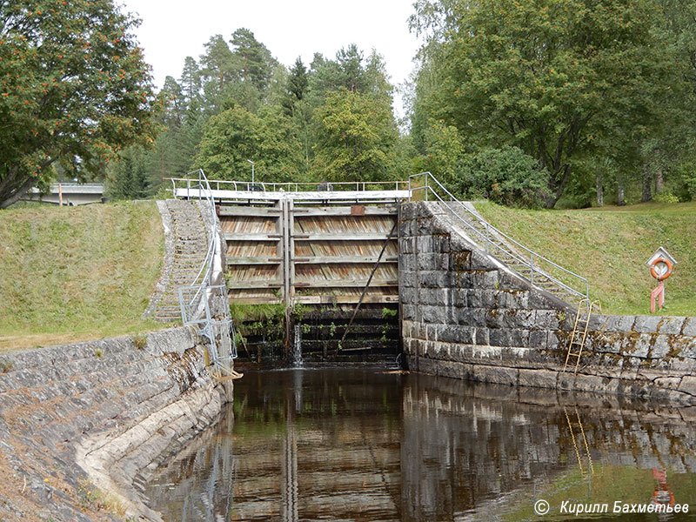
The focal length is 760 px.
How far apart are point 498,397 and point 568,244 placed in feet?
26.9

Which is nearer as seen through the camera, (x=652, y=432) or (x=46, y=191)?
(x=652, y=432)

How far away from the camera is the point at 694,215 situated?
29266 mm

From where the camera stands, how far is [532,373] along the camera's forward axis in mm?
22047

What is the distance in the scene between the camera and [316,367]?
28.7 metres

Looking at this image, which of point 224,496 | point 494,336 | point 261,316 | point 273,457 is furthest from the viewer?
point 261,316

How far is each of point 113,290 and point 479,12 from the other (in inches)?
875

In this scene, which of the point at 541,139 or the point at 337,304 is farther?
the point at 541,139

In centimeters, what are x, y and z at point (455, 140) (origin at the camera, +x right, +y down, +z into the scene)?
(496, -557, 3503)

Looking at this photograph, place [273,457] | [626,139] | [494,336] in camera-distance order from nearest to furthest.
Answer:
[273,457]
[494,336]
[626,139]

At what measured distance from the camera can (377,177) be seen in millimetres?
45188

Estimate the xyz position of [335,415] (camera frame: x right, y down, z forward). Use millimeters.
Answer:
(-323, 3955, 19422)

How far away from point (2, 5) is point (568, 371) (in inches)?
914

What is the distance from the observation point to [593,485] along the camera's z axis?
1249cm

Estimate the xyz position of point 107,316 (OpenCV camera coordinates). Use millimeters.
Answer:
(-6849, 1573, 21594)

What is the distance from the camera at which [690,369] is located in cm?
1831

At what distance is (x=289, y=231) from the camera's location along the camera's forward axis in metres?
29.1

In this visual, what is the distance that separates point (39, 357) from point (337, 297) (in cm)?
1843

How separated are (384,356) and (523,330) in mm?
7961

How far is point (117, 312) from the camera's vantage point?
2175 centimetres

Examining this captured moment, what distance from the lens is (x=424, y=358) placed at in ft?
86.7

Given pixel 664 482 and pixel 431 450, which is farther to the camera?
pixel 431 450

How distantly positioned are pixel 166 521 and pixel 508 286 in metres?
14.7
